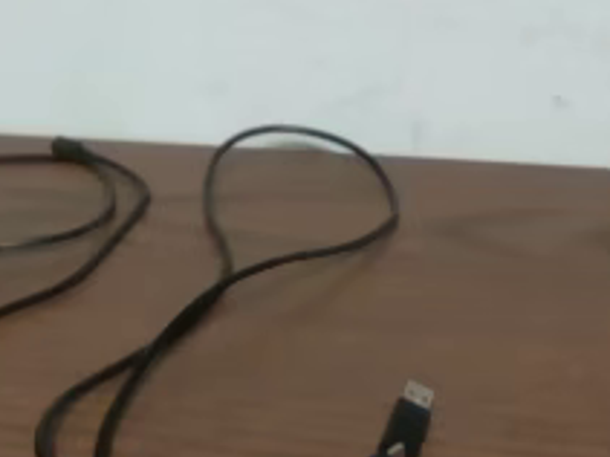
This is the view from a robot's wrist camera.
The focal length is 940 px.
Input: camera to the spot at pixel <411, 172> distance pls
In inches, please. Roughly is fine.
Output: 24 in
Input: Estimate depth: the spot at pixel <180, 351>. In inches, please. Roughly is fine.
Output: 17 in
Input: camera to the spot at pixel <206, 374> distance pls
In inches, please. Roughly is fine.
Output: 16 in
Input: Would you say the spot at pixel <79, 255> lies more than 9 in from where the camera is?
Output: Yep
